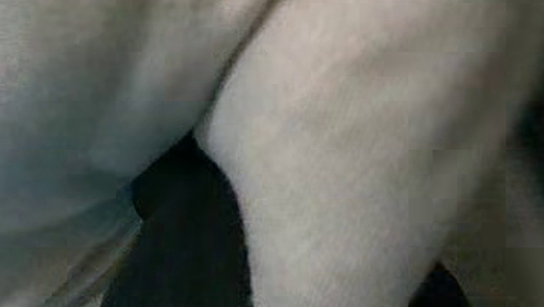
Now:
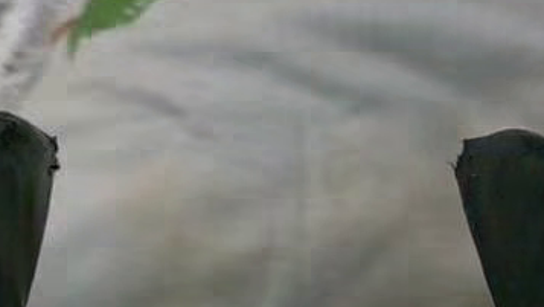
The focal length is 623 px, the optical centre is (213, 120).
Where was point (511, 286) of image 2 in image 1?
on the gripper
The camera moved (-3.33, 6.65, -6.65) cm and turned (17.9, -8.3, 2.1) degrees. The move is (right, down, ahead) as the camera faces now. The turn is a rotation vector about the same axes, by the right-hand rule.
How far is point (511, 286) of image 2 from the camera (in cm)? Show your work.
Match in image 1: it moves with the camera, so can't triangulate
Depth by eye ~ 8.8 cm
